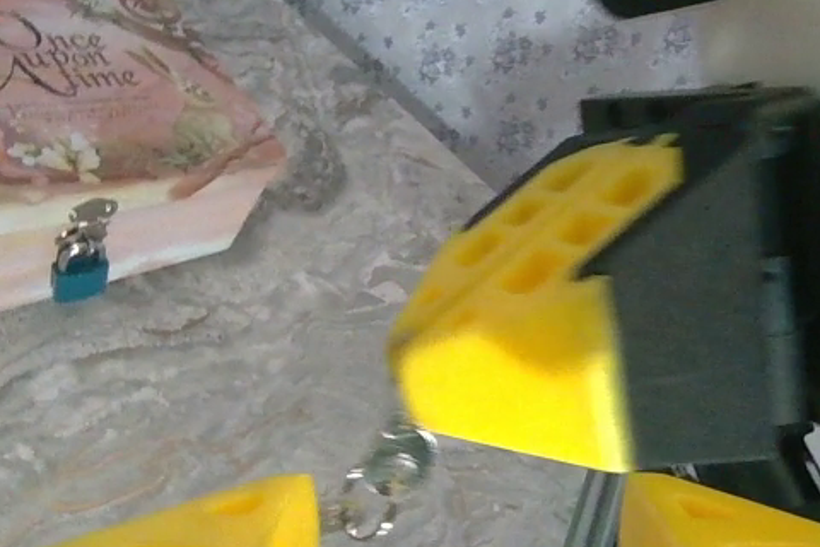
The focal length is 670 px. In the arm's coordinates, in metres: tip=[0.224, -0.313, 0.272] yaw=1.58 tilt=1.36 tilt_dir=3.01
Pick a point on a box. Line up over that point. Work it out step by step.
Box: pixel (76, 105)
Going straight down, the gripper lands: below the image
Gap right in the image ~ -0.125 m
Gap up in the image ~ 0.249 m
Image right, in the arm's axes = (cos(yaw), sin(yaw)) = (cos(1.58), sin(1.58)) = (-0.009, 1.000)
Image up, in the arm's axes = (-sin(yaw), cos(yaw)) = (-1.000, -0.009)
Move = gap right * image right + gap up * image up = -0.125 * (-0.009, 1.000) + 0.249 * (-1.000, -0.009) = (-0.248, -0.127) m
Target = tip + move = (0.224, -0.313) + (-0.248, -0.127) = (-0.024, -0.440) m
Distance to move = sqrt((-0.248)**2 + (-0.127)**2) = 0.279 m
Lined up before the move (within 0.02 m)? 0.279 >= 0.02, so no
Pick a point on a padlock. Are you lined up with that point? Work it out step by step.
Padlock: pixel (81, 258)
Going straight down, the gripper lands: below the image
Gap right in the image ~ -0.090 m
Gap up in the image ~ 0.196 m
Image right, in the arm's axes = (cos(yaw), sin(yaw)) = (cos(1.58), sin(1.58)) = (-0.009, 1.000)
Image up, in the arm's axes = (-sin(yaw), cos(yaw)) = (-1.000, -0.009)
Move = gap right * image right + gap up * image up = -0.090 * (-0.009, 1.000) + 0.196 * (-1.000, -0.009) = (-0.195, -0.092) m
Target = tip + move = (0.224, -0.313) + (-0.195, -0.092) = (0.029, -0.405) m
Distance to move = sqrt((-0.195)**2 + (-0.092)**2) = 0.216 m
Lined up (within 0.02 m)? 0.216 >= 0.02, so no
